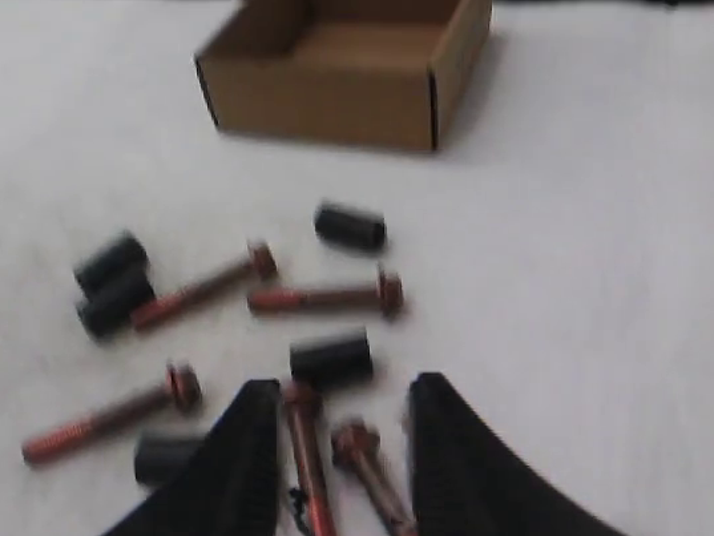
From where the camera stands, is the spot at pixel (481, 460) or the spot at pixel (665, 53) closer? The spot at pixel (481, 460)
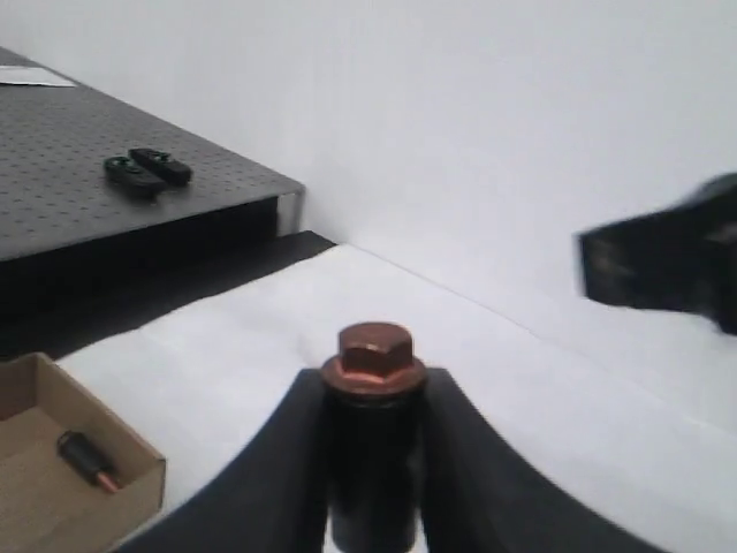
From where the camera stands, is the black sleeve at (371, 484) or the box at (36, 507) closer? The black sleeve
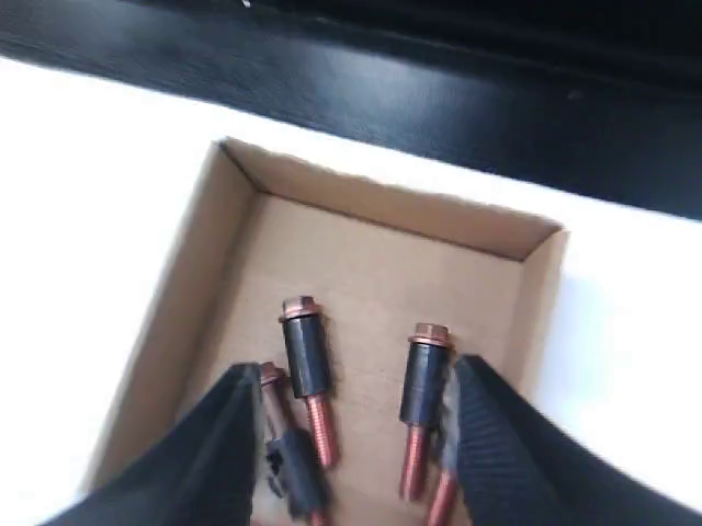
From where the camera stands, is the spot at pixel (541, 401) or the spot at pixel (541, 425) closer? The spot at pixel (541, 425)
